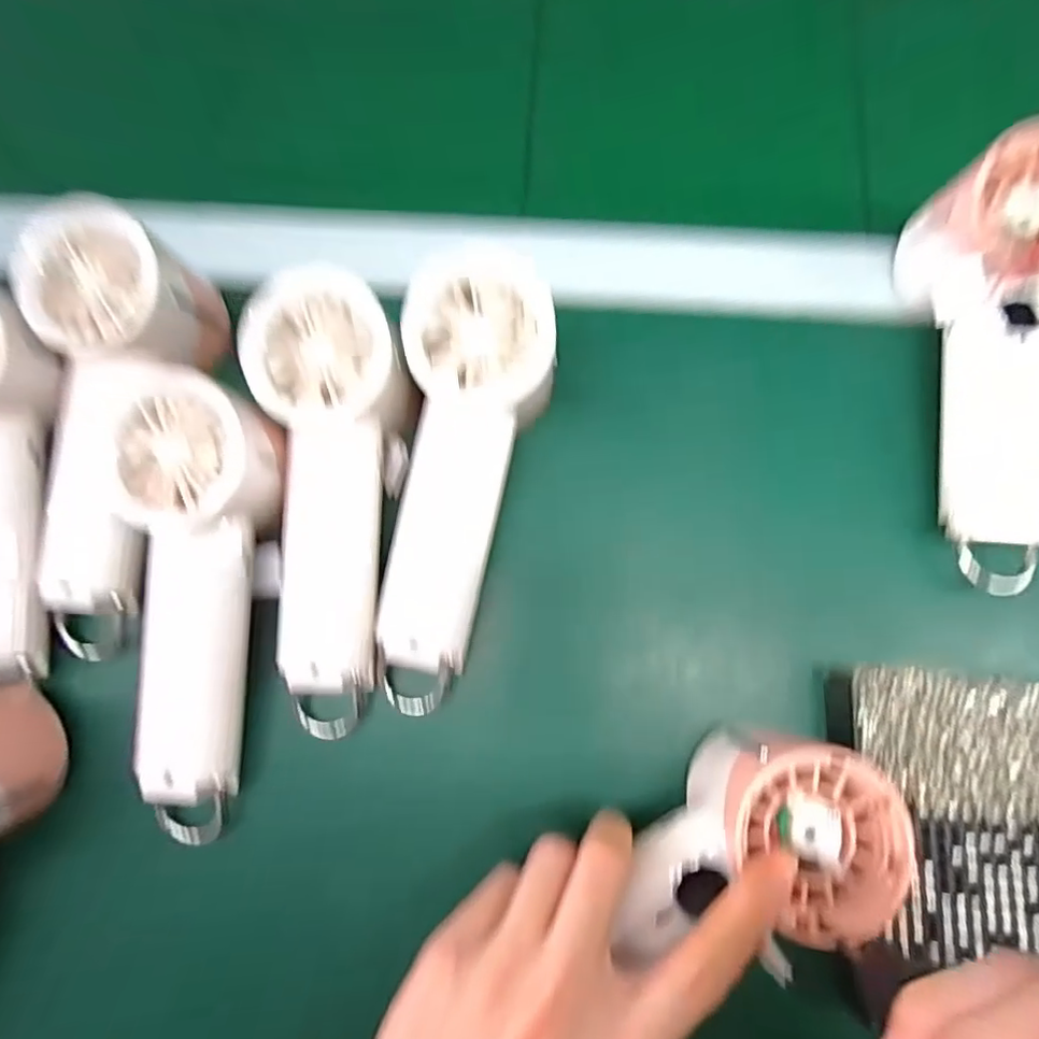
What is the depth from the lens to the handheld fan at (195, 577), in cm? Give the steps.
Edges: (192, 370), (192, 844)
Actual size across the view ~ 20.6 cm
Size in pixels = 844 - 370 = 474 px
Focal length ~ 620 px
Depth = focal length * actual size / size in pixels = 620 * 20.6 / 474 = 26.9 cm
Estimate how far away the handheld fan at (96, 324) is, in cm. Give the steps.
Edges: (71, 195), (114, 653)
Actual size across the view ~ 21.4 cm
Size in pixels = sqrt((114 - 71)**2 + (653 - 195)**2) = 460 px
Depth = focal length * actual size / size in pixels = 620 * 21.4 / 460 = 28.8 cm
